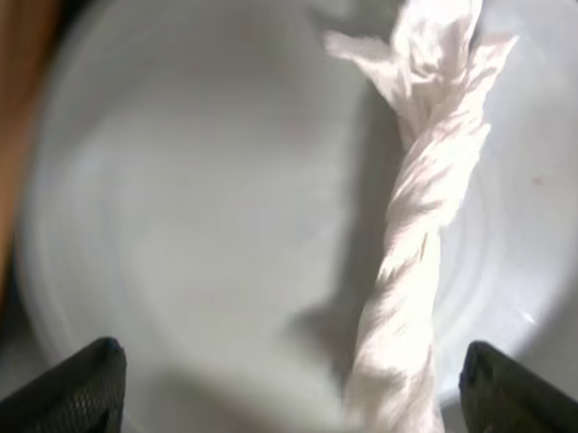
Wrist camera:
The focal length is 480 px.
left/right shift for the white tissue seen at (432, 72) ... Right: 44 millimeters.
the plate seen at (217, 157) lateral position vs fingertips ... Left: 26 millimeters.
the plate seen at (217, 157) along-axis distance ahead of gripper ... 85 millimeters.
